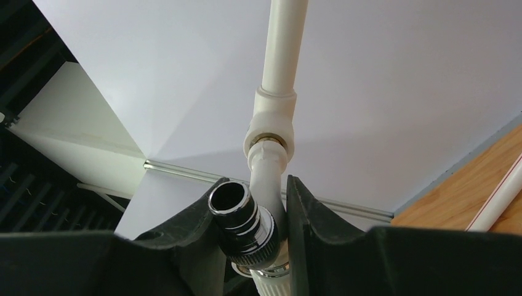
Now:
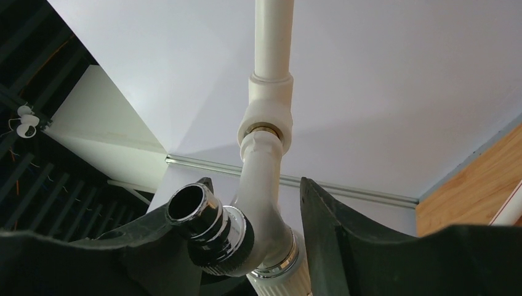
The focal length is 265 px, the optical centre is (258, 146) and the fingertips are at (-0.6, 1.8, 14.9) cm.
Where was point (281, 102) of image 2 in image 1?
[286, 115]
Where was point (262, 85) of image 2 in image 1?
[269, 99]
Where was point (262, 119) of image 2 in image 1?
[269, 130]
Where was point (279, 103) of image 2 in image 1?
[285, 116]
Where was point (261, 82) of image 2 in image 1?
[268, 96]
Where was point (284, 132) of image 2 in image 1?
[288, 143]
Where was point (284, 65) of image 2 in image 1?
[290, 82]
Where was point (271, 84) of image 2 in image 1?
[278, 99]
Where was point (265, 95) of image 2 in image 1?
[271, 108]
